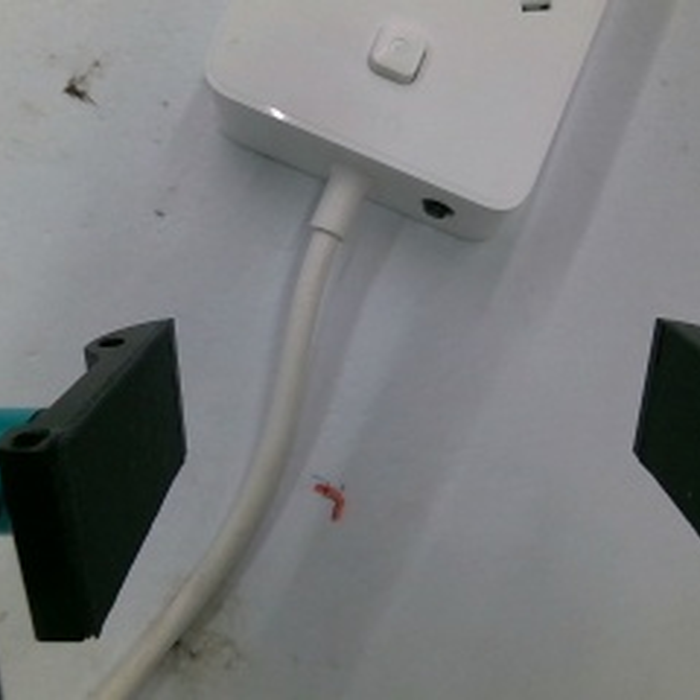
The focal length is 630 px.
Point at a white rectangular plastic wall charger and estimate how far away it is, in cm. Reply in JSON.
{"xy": [401, 88], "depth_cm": 15.5}
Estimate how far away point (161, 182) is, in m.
0.180
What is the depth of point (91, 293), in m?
0.176
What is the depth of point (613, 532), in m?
0.178
